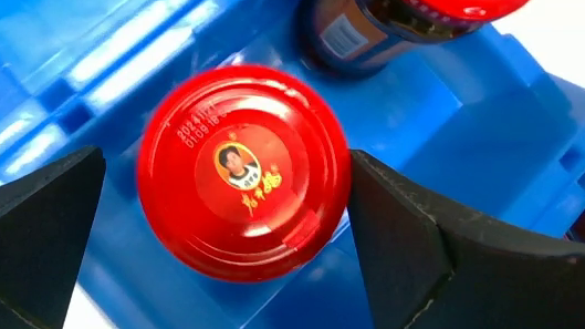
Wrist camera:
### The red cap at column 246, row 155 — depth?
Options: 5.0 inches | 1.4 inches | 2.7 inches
5.0 inches

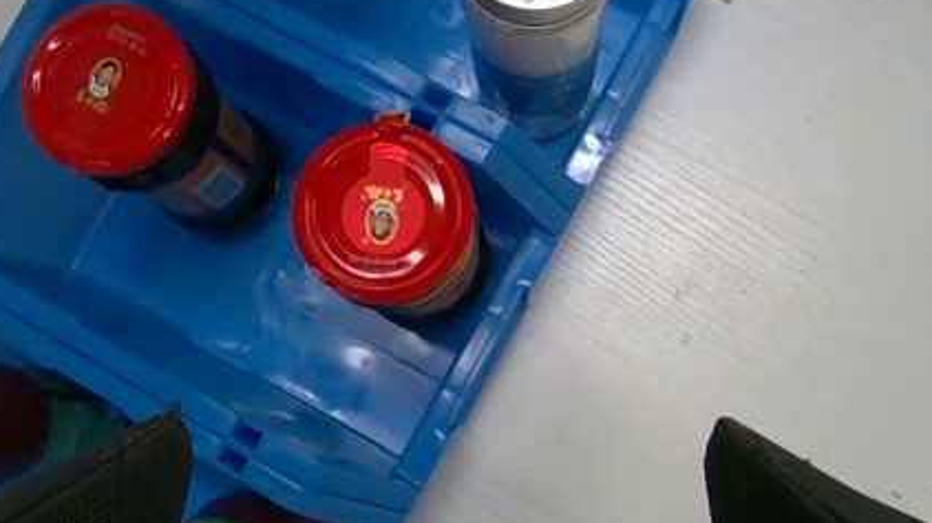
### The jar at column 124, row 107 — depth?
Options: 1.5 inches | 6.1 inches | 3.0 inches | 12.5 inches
12.5 inches

